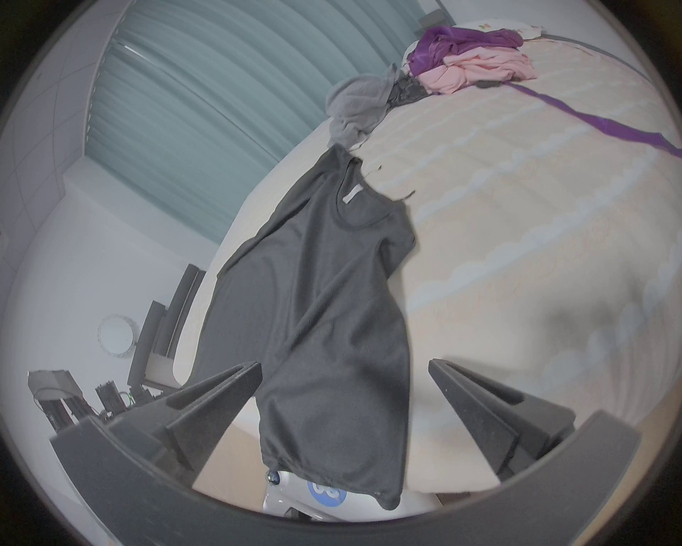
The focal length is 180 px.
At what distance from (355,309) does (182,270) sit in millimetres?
2683

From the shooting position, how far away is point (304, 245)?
0.249 meters

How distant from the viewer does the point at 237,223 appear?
964 millimetres

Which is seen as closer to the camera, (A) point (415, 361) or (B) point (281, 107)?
(A) point (415, 361)

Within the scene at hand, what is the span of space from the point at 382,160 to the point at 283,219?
0.726ft

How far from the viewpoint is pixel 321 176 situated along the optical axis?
1.049 ft

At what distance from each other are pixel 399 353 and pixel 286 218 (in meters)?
0.332

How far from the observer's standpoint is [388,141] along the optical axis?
26.7 cm

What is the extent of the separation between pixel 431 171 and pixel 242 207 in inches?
54.67

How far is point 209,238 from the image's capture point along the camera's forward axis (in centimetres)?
228.7

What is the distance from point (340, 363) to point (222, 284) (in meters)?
0.510

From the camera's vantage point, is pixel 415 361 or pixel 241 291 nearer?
pixel 415 361

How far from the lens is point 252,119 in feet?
3.751

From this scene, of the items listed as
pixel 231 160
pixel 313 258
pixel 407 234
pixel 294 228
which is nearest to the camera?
pixel 407 234

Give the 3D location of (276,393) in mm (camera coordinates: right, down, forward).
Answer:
(-59, 111, 147)

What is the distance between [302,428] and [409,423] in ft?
0.264

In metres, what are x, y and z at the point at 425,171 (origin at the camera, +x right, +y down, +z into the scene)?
(0.095, -0.112, 0.177)

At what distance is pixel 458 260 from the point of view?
0.116 meters

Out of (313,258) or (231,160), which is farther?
(231,160)

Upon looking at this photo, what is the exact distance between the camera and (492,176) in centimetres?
12.0

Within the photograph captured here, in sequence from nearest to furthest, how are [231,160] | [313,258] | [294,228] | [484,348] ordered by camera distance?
1. [484,348]
2. [313,258]
3. [294,228]
4. [231,160]

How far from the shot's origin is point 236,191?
171.7 cm

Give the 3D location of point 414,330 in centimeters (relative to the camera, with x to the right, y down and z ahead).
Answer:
(5.0, 3.8, 11.5)
